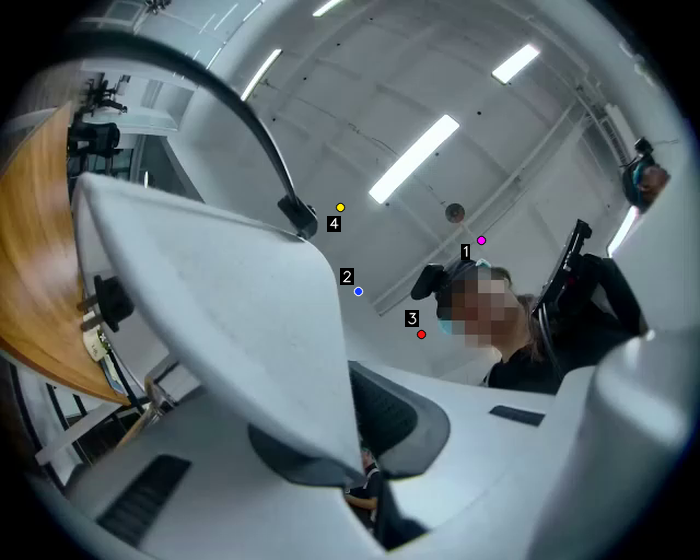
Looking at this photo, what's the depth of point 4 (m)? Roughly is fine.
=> about 2.4 metres
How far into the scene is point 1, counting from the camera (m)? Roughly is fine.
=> about 1.7 metres
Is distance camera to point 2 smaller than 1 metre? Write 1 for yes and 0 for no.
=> 0
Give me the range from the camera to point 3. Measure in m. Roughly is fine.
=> about 2.3 metres
